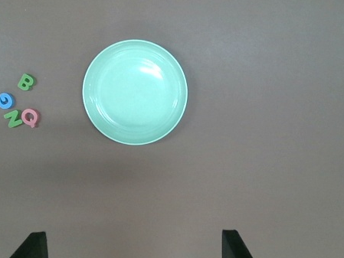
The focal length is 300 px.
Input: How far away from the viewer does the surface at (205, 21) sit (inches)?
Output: About 22.2 in.
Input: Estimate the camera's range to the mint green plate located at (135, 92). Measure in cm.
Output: Somewhere near 57.7 cm.
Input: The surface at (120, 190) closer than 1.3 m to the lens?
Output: Yes
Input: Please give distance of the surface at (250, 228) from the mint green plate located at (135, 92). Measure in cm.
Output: Straight line: 37.2 cm.
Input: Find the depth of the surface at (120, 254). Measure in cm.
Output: The depth is 63.8 cm.
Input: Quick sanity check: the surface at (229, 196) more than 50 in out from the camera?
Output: No
